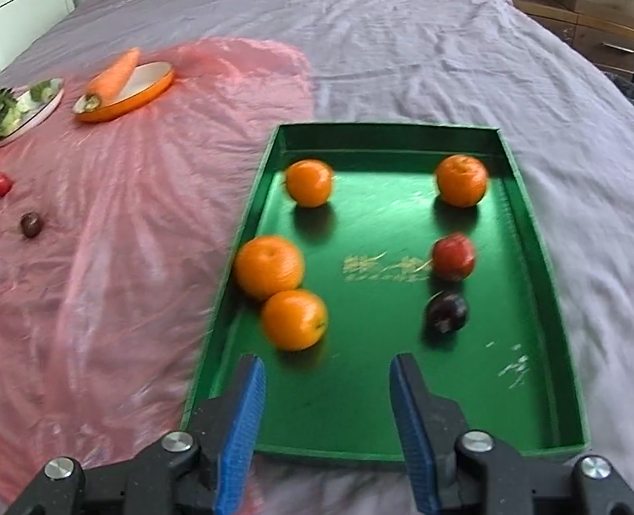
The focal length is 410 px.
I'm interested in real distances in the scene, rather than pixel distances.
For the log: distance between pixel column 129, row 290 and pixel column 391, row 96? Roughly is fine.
Close to 36 centimetres.
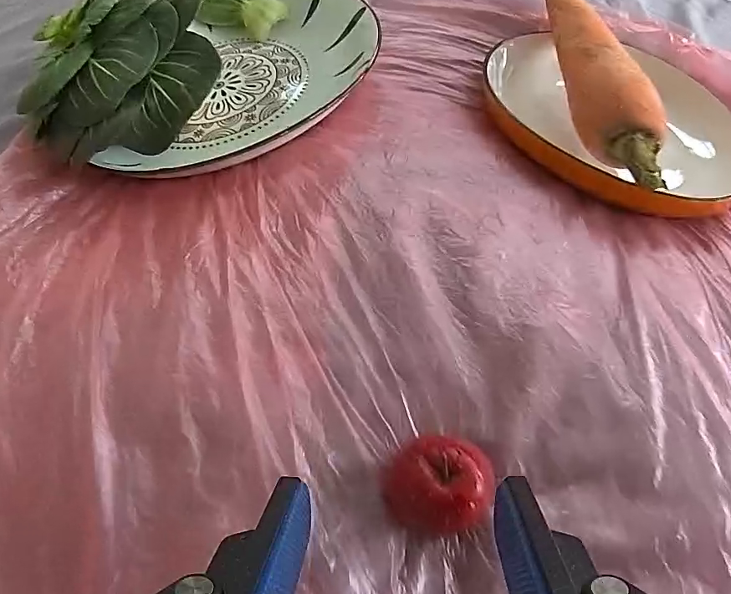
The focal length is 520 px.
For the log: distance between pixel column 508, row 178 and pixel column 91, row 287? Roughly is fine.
Close to 19 centimetres.
